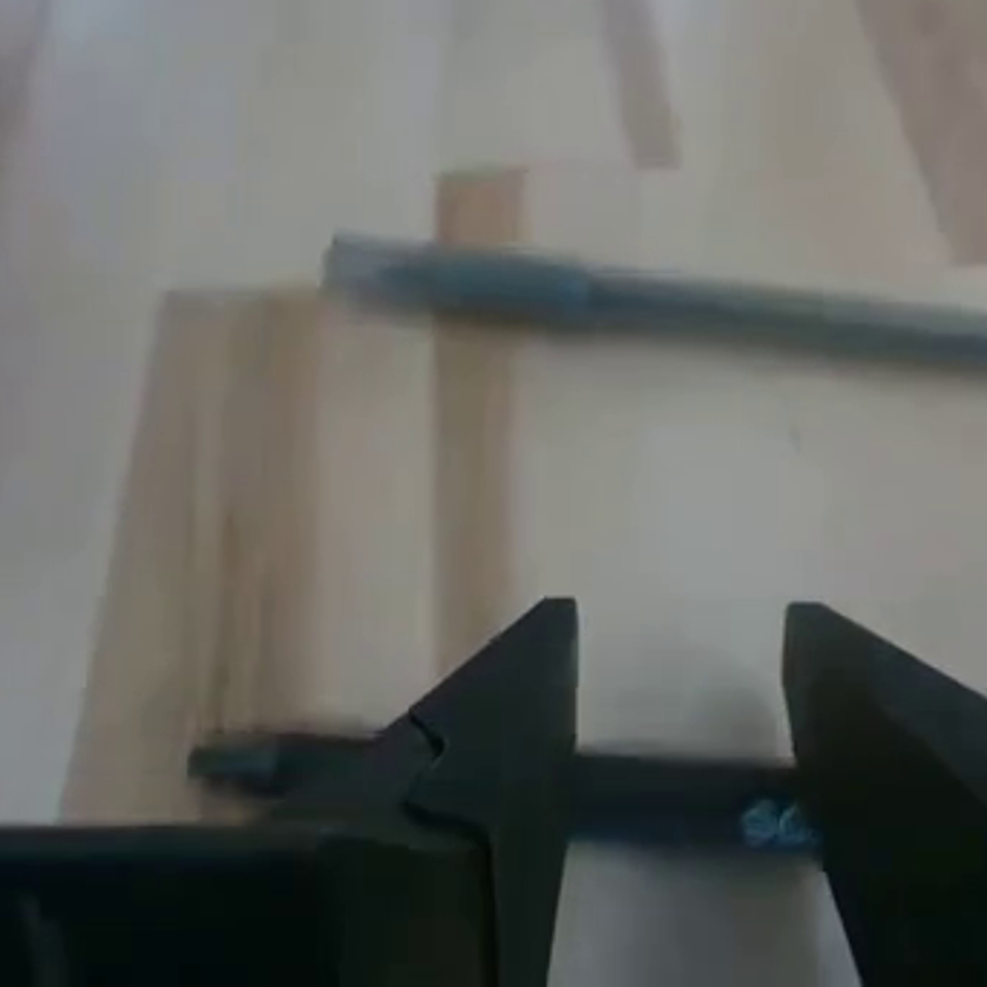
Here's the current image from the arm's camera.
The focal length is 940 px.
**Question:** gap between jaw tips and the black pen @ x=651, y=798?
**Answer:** 1.9 cm

